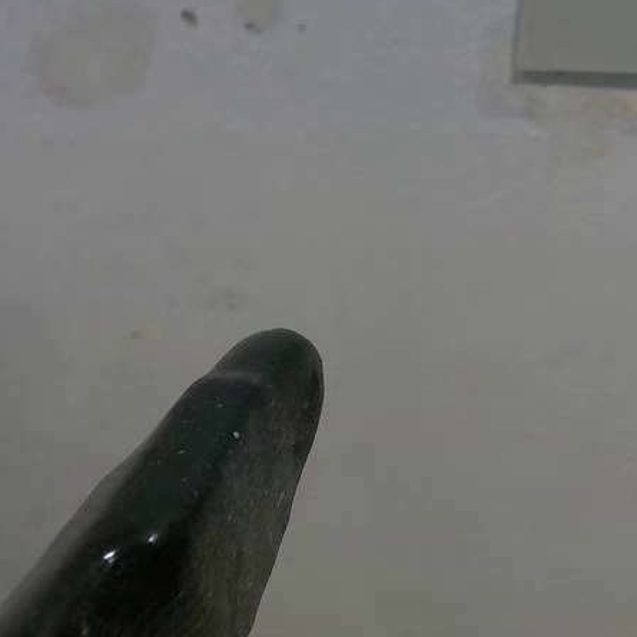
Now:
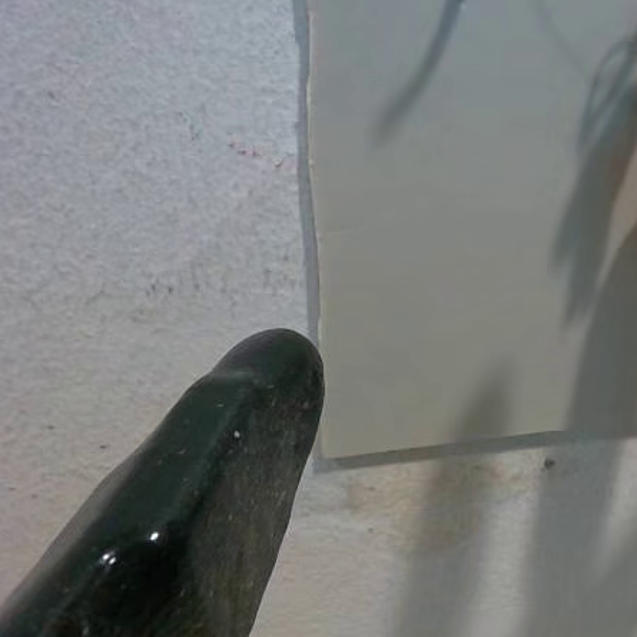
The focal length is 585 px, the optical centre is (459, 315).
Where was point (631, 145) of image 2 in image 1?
out of view
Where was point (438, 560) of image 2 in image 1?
[580, 172]
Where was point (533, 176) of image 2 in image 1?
out of view
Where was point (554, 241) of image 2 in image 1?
out of view
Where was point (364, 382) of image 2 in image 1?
[549, 16]
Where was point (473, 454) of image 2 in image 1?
[612, 87]
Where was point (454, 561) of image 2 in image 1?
[590, 176]
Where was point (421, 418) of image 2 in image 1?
[581, 51]
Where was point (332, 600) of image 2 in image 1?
[509, 188]
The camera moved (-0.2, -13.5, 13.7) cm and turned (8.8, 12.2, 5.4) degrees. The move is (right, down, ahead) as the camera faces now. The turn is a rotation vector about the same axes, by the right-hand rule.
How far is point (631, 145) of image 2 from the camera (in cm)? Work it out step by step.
In image 1: out of view, so can't triangulate
Depth ≈ 19.1 cm
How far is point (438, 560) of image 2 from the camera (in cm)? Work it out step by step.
In image 1: (580, 172)
Lens distortion: small
With the camera's turn undone = (580, 172) rotated by (-8.8, -12.2, -5.4) degrees = (443, 262)
Parallax in y = 262 - 560 = -298 px
Pixels from centre = 262 - 315 = -53 px
Depth = (focal length × move down - pixels from centre × move ahead) / parallax = (585 × (-13.5) - (-53) × 13.7) / (-298) = (-7897.5 - (-726.1)) / (-298) = -7171.4 / (-298) = 24.1 cm
